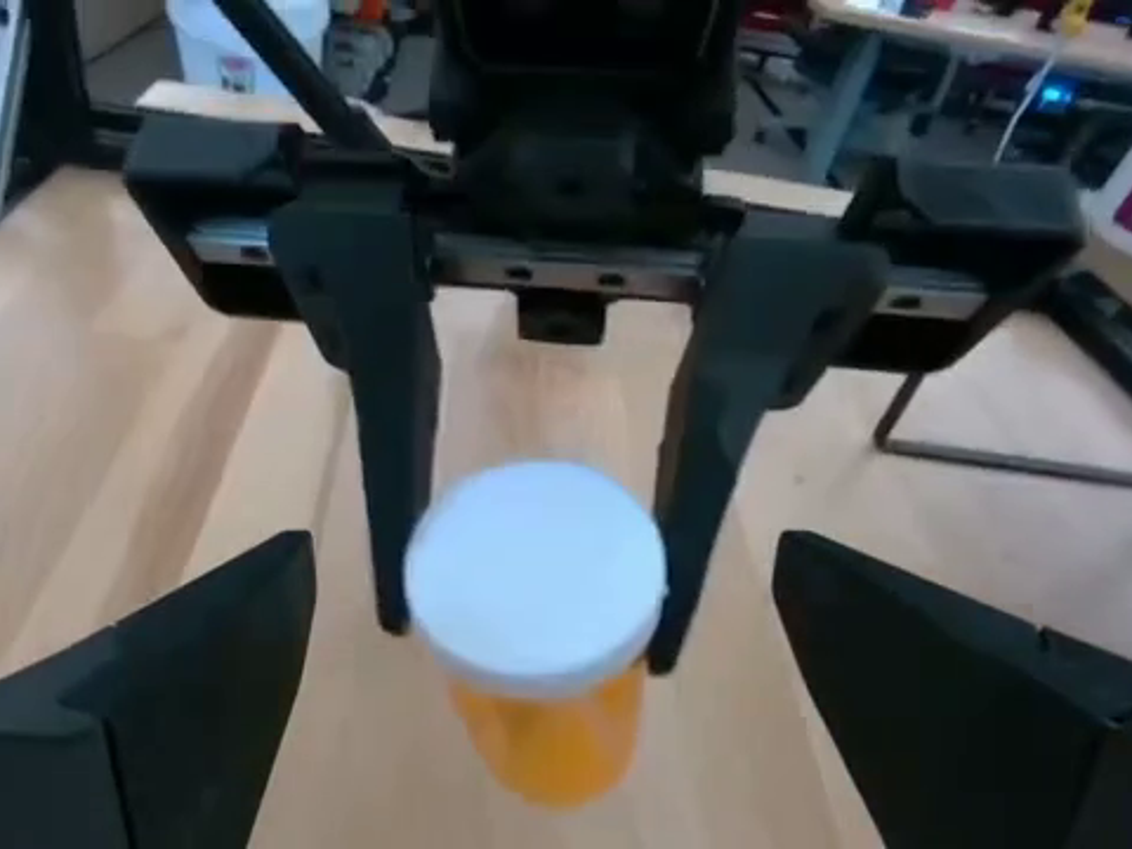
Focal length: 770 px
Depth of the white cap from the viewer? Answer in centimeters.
13.5
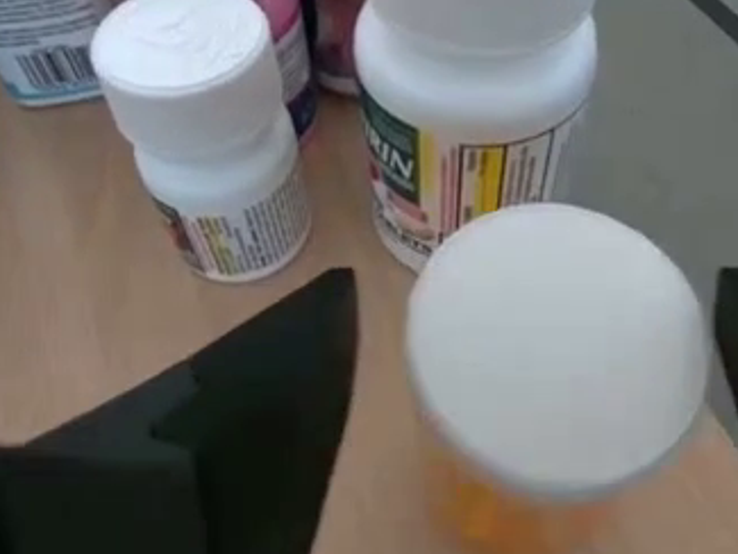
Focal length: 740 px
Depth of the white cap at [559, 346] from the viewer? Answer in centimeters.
10.6
